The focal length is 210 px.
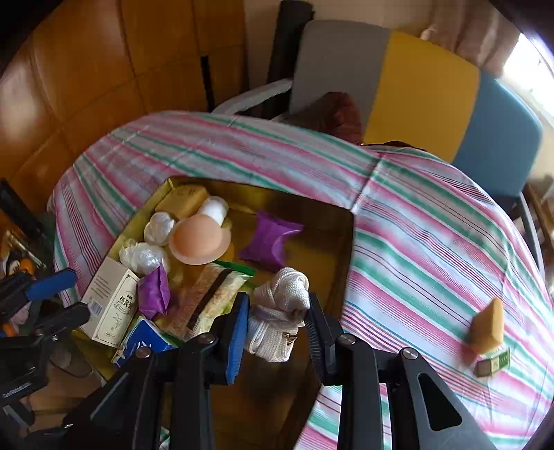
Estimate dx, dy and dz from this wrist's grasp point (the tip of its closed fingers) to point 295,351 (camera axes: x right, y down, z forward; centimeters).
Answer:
(2.0, 7.7, 7.0)

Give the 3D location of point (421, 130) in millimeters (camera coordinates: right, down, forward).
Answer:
(551, -421, 577)

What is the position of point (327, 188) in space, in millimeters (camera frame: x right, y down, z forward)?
(84, -87, 327)

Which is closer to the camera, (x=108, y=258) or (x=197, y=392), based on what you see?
(x=197, y=392)

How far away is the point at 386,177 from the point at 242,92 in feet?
4.09

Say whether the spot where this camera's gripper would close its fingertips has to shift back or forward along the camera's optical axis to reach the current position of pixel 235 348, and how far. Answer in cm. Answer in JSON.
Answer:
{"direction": "back", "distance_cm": 5.0}

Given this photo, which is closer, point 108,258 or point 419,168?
point 108,258

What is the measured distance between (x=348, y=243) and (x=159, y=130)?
1.980 feet

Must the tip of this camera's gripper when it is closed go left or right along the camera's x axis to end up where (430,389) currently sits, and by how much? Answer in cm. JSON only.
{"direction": "right", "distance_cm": 5.4}

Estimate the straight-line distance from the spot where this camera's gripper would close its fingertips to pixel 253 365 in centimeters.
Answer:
11.3

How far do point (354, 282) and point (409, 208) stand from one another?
18.2 centimetres

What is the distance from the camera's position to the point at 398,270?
247 millimetres

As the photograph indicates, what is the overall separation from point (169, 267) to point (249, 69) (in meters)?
1.42

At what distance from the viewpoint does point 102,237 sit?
29.0 cm

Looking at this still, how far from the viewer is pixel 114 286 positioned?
0.596ft

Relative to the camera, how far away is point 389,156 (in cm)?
35.8

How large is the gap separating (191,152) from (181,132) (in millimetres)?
134

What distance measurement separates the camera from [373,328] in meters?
0.21

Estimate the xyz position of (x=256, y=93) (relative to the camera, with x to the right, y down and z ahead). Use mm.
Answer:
(-70, -558, 657)

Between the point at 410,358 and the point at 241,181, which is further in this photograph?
the point at 241,181

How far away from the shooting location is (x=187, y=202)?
261mm

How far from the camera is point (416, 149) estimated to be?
371mm

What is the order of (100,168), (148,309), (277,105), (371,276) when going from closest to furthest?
(148,309) → (371,276) → (100,168) → (277,105)

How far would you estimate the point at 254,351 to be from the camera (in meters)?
0.11

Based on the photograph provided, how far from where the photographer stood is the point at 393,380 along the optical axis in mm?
63

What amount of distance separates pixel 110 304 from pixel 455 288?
1.483 feet

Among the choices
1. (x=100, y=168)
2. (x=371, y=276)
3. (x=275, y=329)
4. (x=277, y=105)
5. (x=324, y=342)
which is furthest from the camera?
(x=277, y=105)
